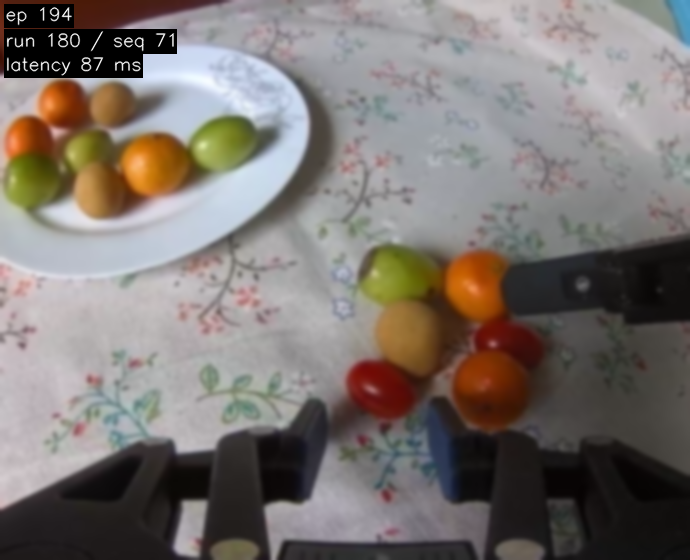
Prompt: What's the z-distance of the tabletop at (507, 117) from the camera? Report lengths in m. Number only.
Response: 0.322

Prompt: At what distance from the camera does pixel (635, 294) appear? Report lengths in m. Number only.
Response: 0.106

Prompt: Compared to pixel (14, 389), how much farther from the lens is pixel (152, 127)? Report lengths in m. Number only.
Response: 0.100

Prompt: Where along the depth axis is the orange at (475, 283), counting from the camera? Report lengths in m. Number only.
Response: 0.198

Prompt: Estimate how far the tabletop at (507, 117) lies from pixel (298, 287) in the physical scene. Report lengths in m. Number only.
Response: 0.211

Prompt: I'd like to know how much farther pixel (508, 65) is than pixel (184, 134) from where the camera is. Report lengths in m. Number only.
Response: 0.099

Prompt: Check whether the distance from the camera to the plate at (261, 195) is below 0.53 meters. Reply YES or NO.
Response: YES

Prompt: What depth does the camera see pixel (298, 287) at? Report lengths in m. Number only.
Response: 0.215

